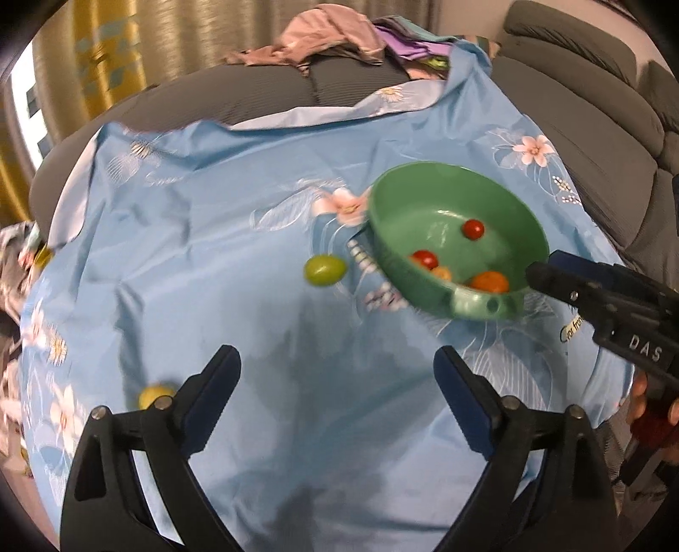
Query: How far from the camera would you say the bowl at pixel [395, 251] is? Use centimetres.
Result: 20.5 centimetres.
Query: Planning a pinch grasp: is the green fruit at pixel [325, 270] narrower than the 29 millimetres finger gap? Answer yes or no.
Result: No.
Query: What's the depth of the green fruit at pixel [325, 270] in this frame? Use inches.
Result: 10.2 inches.
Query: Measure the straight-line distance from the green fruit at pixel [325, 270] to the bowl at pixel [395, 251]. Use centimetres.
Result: 8.1 centimetres.
